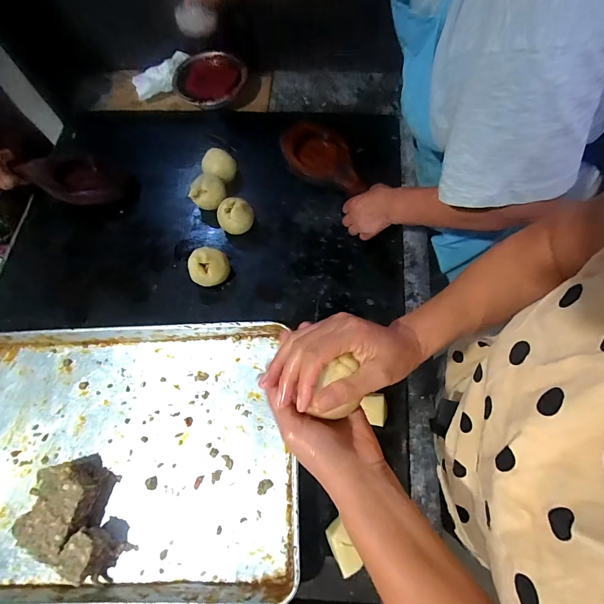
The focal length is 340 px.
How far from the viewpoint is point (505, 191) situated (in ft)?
1.318

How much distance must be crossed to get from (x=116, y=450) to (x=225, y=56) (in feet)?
3.056

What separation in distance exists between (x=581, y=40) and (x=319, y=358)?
33.3cm

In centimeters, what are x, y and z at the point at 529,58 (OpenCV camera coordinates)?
(19.1, -20.5, 28.7)

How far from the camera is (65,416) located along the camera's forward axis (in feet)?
2.003

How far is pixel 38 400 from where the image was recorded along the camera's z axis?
623 millimetres

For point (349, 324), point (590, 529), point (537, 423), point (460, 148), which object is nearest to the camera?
point (590, 529)

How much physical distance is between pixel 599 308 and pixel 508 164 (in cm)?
22.5

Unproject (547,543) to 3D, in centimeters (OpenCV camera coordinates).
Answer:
(15.0, 14.7, 20.9)

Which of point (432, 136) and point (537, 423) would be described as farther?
point (432, 136)

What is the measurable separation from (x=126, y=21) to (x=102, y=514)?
1.100 metres

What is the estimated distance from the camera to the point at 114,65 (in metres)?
0.952

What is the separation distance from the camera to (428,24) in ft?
1.305

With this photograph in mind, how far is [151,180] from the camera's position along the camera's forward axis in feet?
2.629

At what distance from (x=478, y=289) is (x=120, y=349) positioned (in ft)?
2.011

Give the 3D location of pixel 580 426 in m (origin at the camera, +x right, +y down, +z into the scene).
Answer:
(0.168, 0.075, 0.207)

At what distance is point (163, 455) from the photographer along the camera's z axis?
0.575m

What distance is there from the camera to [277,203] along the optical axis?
2.442ft

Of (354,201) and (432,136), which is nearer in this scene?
(432,136)

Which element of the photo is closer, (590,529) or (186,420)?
(590,529)

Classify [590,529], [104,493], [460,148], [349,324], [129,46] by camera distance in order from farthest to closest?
[129,46] → [104,493] → [460,148] → [349,324] → [590,529]

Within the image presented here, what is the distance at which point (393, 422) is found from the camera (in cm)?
58.8

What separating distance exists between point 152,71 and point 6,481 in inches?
37.46
